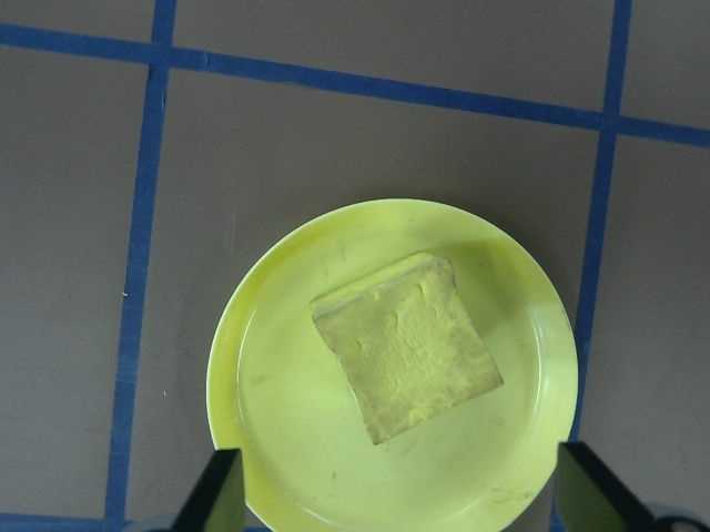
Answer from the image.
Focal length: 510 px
**I want to know how far the round yellow plate at (266, 443) is from the camera. A rough figure will do. Spell it out.**
Twenty-six centimetres

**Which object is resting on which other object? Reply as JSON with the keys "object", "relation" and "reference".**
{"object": "yellowish square block", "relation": "on", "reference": "round yellow plate"}

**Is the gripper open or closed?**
Open

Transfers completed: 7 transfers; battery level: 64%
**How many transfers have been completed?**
7 transfers

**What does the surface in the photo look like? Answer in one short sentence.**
It is a flat grey surface marked with lines of blue tape.

